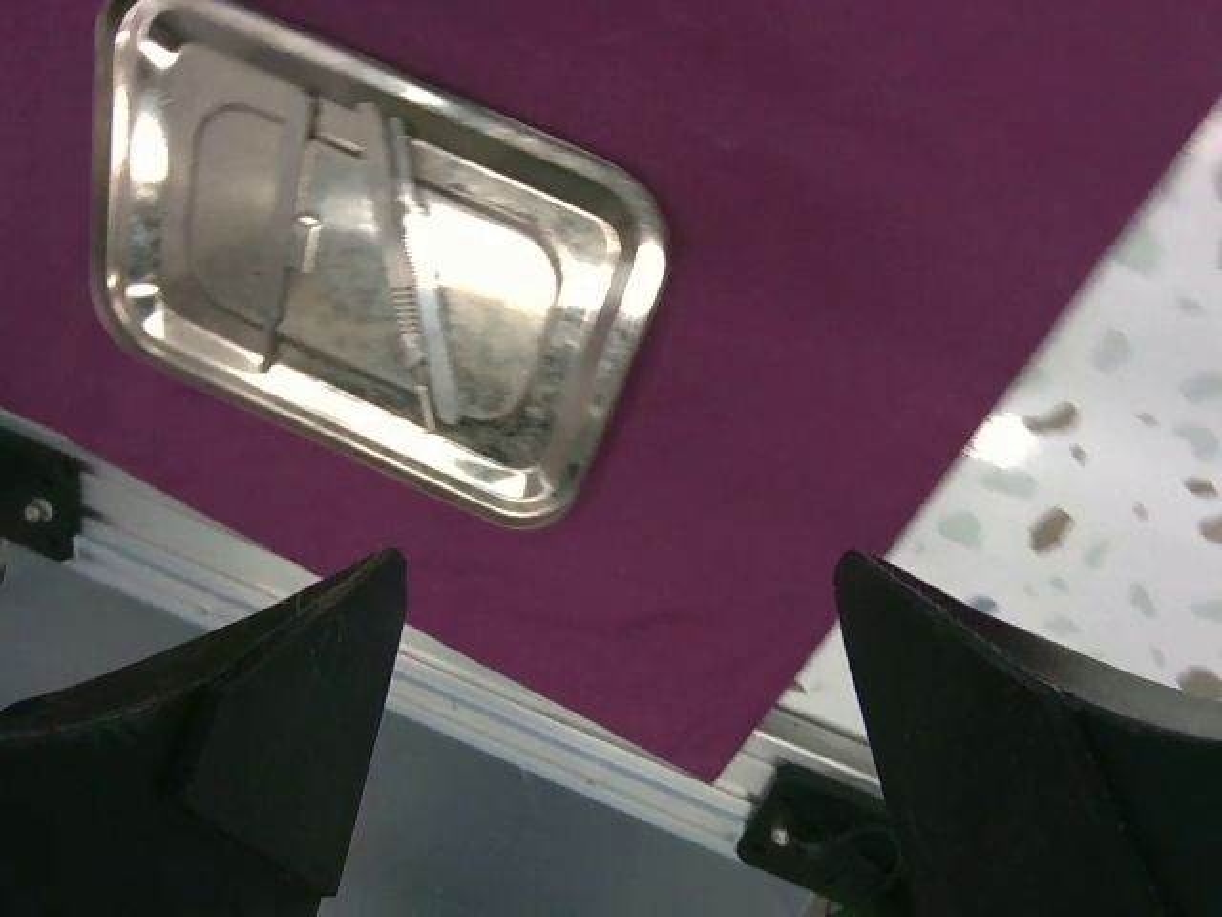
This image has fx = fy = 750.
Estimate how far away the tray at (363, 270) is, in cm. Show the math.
Real size ≈ 25.3 cm
Opposite edges: (94, 150), (625, 370)
Size in pixels = √((625 - 94)² + (370 - 150)²) = 575 px
Distance from the camera = focal length × real size / size in pixels = 750 × 25.3 / 575 = 33.0 cm
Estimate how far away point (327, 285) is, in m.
0.326
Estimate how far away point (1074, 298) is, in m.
0.263
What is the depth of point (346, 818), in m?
0.116
